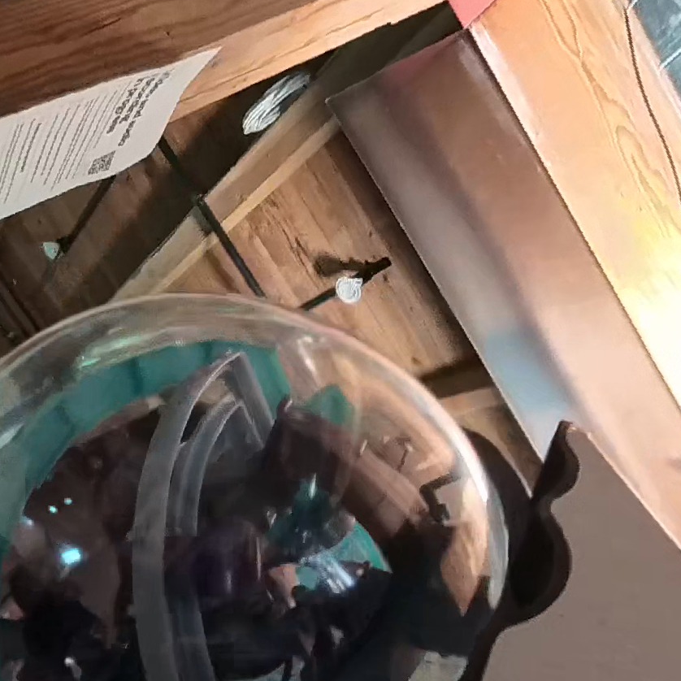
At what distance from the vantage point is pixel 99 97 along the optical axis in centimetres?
88.5

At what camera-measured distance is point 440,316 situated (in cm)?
304.4

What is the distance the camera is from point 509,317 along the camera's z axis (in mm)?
1704

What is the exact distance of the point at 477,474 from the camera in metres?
0.147

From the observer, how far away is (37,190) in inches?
38.91

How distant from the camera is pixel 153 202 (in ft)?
12.591

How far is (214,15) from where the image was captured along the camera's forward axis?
3.534 feet
